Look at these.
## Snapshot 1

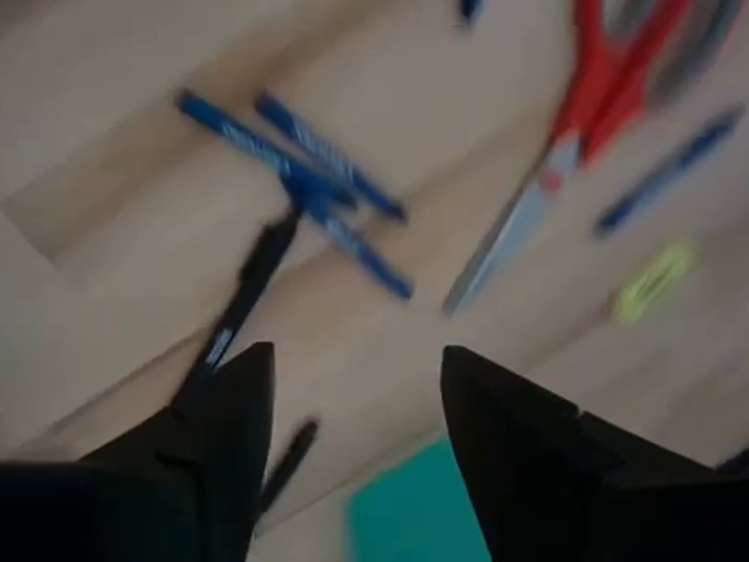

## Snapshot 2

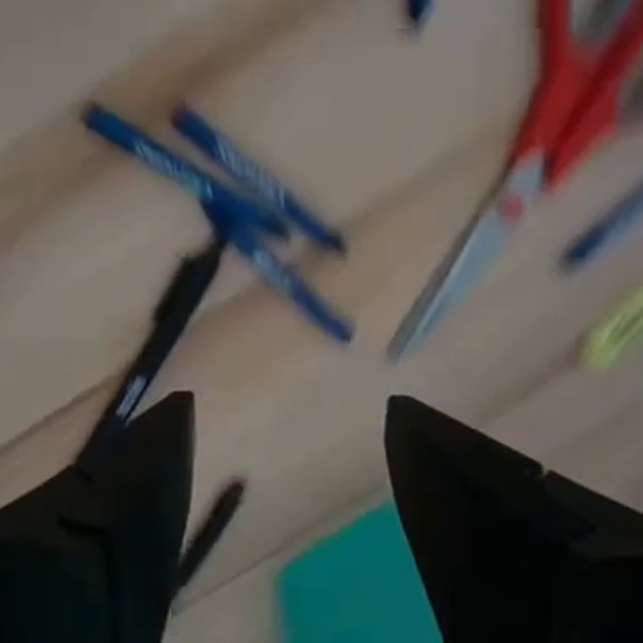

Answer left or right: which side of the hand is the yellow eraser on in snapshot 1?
right
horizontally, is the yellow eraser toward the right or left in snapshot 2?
right
